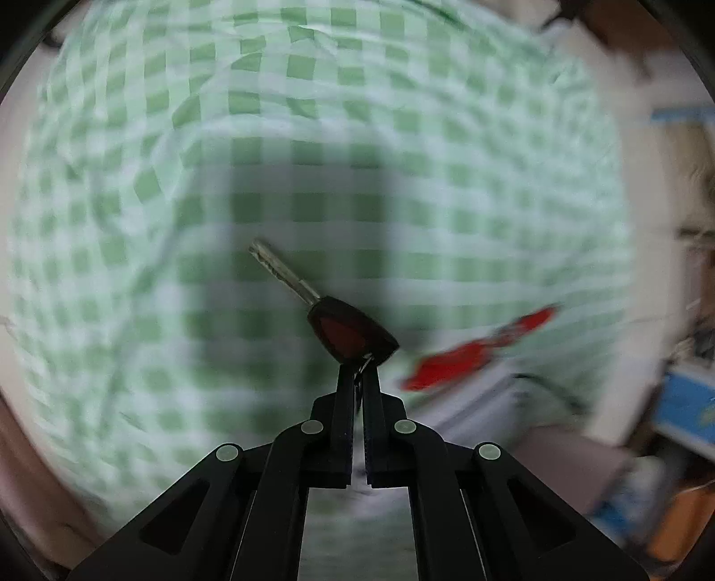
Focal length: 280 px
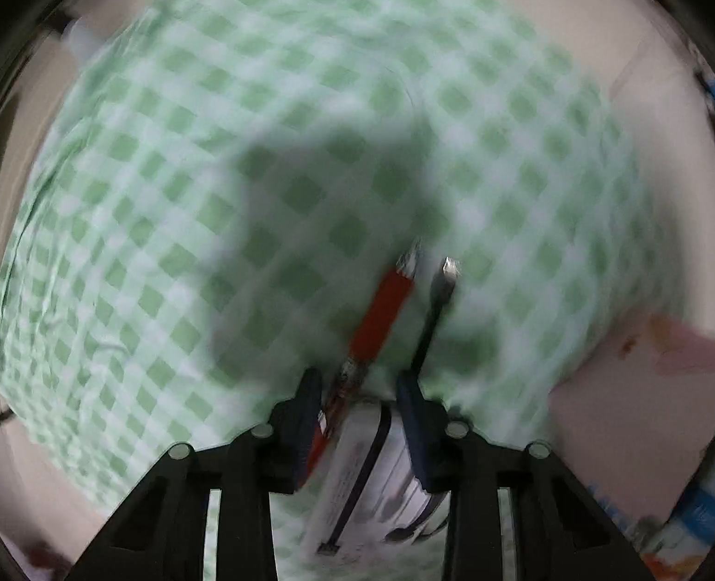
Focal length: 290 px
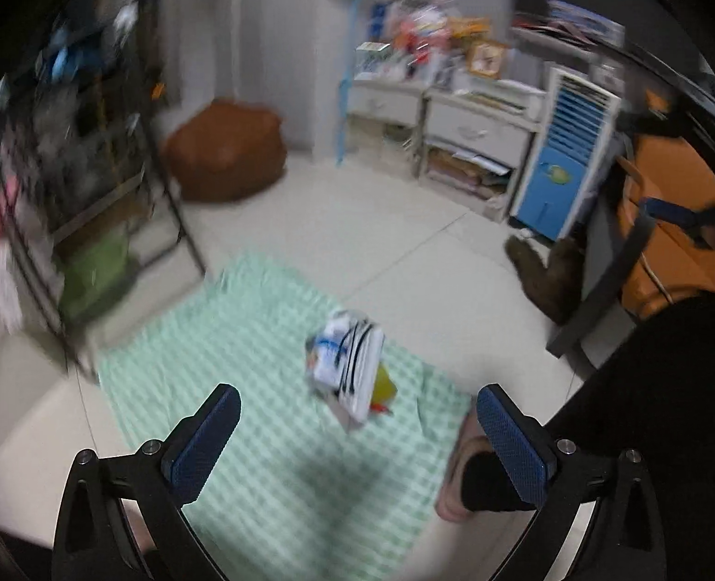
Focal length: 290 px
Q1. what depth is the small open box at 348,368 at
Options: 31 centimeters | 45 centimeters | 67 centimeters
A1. 45 centimeters

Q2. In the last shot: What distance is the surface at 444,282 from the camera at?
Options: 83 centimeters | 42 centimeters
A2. 83 centimeters

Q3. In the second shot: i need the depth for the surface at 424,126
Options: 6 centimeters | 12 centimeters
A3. 12 centimeters

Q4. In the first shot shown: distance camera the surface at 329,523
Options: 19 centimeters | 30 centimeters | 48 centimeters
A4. 19 centimeters

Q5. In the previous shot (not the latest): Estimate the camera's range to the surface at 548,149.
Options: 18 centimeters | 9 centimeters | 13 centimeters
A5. 13 centimeters

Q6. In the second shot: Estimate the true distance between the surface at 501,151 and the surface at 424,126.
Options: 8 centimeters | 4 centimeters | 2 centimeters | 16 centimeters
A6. 4 centimeters

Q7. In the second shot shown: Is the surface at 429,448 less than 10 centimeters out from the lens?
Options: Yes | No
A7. Yes

